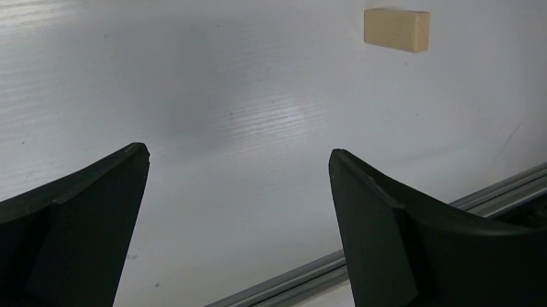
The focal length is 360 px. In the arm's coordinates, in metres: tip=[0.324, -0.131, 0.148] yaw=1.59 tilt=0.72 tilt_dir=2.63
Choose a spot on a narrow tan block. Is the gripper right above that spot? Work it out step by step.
Narrow tan block: at (392, 29)
Where the gripper would land: (168, 89)
Gap right in the image ≈ 0.176 m
Gap up in the image ≈ 0.044 m
Image right, in the arm's axes = (cos(yaw), sin(yaw)) = (cos(1.59), sin(1.59)) = (-0.019, 1.000)
Image up, in the arm's axes = (-sin(yaw), cos(yaw)) = (-1.000, -0.019)
Move = gap right × image right + gap up × image up = 0.176 × (-0.019, 1.000) + 0.044 × (-1.000, -0.019) = (-0.047, 0.175) m
Target = tip + move = (0.324, -0.131) + (-0.047, 0.175) = (0.277, 0.044) m
Distance to move = √((-0.047)² + 0.175²) = 0.181 m
Lined up (within 0.02 m)? 0.181 ≥ 0.02, so no
